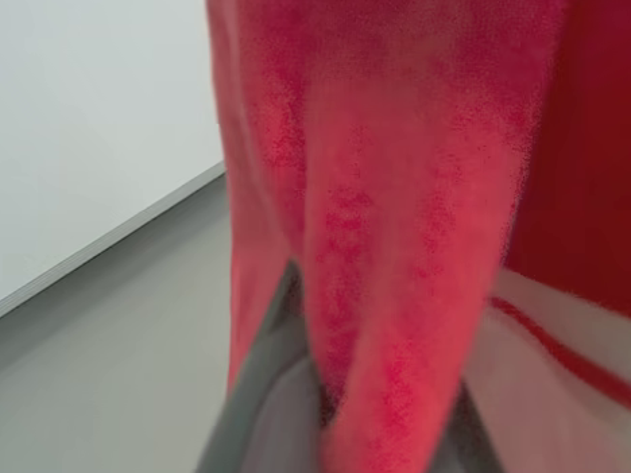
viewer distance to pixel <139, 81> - 651 mm
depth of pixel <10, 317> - 734 mm
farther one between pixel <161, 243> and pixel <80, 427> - pixel <161, 243>
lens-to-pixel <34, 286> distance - 677 mm
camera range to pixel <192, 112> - 724 mm
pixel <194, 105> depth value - 722 mm
